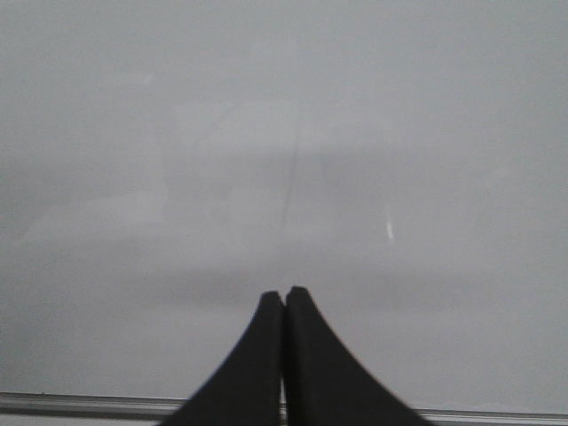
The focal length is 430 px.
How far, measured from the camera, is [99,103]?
22.7cm

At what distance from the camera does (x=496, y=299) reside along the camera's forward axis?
0.275 metres

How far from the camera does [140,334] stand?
1.024 ft

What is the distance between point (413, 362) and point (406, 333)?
0.101 feet

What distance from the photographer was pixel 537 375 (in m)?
0.304

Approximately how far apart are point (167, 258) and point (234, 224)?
5.2 cm

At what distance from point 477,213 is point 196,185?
6.29 inches

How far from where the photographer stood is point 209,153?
23.7cm

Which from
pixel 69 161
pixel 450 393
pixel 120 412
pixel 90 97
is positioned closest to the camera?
pixel 90 97

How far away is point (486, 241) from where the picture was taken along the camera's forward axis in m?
0.255

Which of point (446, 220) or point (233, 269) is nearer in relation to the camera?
point (446, 220)

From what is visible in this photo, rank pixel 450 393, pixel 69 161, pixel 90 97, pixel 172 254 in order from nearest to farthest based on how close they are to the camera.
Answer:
pixel 90 97 < pixel 69 161 < pixel 172 254 < pixel 450 393

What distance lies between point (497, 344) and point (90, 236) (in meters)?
0.272

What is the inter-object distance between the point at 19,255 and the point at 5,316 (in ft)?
0.205

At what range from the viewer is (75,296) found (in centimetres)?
29.6

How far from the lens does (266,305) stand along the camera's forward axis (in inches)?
4.12

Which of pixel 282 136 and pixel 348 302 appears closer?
pixel 282 136

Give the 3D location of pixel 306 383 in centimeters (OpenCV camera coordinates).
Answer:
(0.3, 3.0, 7.3)

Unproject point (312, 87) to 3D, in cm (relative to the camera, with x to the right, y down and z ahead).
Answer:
(1.3, -5.9, 22.2)

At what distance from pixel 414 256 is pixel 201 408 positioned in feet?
0.703

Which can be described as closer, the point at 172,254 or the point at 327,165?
the point at 327,165

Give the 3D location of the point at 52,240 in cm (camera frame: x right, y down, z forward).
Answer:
(-14.8, 2.3, 27.5)

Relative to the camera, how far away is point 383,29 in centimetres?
21.6
